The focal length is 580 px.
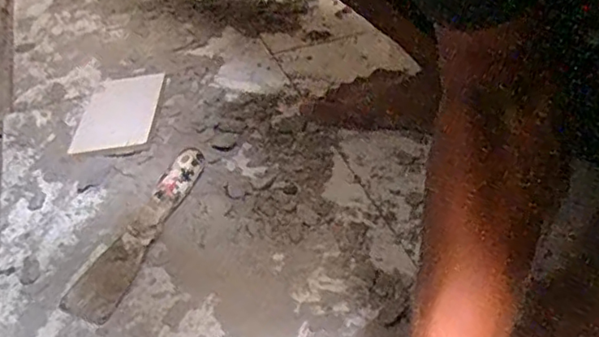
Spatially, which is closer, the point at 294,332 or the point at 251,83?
the point at 294,332

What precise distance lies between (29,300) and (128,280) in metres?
0.081

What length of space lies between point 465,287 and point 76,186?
421 mm

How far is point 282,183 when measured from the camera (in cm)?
56.7

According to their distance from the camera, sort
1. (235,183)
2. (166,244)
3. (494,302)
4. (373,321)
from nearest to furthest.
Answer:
1. (494,302)
2. (373,321)
3. (166,244)
4. (235,183)

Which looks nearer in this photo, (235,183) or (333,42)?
(235,183)

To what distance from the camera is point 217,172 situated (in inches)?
23.11

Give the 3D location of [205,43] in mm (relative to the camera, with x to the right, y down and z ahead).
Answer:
(-129, -172, 801)

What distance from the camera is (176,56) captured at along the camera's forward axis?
76.9 cm

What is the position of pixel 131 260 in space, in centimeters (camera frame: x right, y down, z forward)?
(-14.5, 7.9, 50.4)

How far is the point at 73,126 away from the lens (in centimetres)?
66.5

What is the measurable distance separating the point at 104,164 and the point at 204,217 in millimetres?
144

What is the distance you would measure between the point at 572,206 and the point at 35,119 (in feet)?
1.904

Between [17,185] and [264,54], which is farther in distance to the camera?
[264,54]

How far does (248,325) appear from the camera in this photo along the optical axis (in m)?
0.461

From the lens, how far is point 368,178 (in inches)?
22.85

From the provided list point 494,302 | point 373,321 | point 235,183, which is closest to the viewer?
point 494,302

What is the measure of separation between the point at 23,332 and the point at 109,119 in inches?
10.41

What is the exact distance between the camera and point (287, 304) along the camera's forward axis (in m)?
0.473

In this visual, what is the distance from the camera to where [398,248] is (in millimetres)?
511

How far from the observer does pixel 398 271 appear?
19.33 inches

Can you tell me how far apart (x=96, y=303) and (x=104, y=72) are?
362 mm

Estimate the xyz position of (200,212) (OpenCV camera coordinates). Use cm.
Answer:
(-9.1, 4.0, 53.6)
